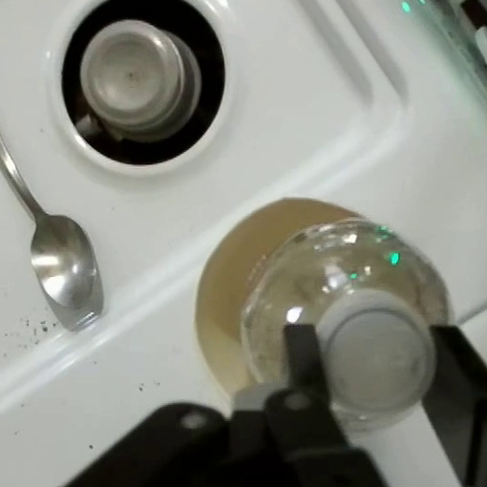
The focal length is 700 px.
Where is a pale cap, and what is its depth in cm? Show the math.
Position in the image: (377, 351)
Edges: (363, 288), (394, 414)
Span in the image = √((394 − 363)² + (414 − 288)²) = 130 px
True span ≈ 3.0 cm
Depth = focal length × true span / span in the image = 700 × 3.0 / 130 = 16.2 cm
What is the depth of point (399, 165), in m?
0.37
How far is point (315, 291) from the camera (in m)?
0.18
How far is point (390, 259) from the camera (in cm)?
18.4
